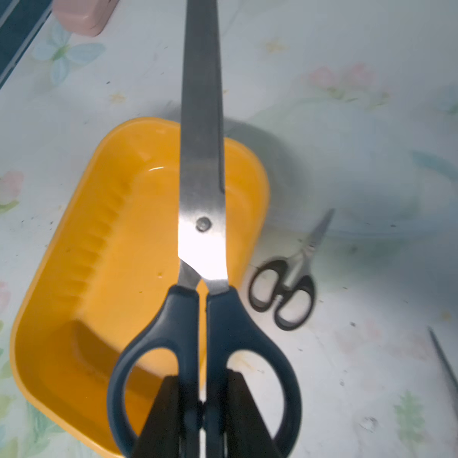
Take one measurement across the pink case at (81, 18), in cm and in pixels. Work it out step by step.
Actual size ≈ 7.0 cm
Opposite edges: (57, 18), (108, 18)
Size in pixels = 108 - 57 = 51 px
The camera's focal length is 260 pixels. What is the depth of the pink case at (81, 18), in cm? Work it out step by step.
Distance from the camera = focal length * actual size / size in pixels = 260 * 7.0 / 51 = 35.7 cm
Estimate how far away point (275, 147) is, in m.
0.280
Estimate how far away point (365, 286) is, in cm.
23.5
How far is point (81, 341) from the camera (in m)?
0.270
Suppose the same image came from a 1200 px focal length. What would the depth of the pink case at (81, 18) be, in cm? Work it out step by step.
Distance from the camera = focal length * actual size / size in pixels = 1200 * 7.0 / 51 = 164.7 cm
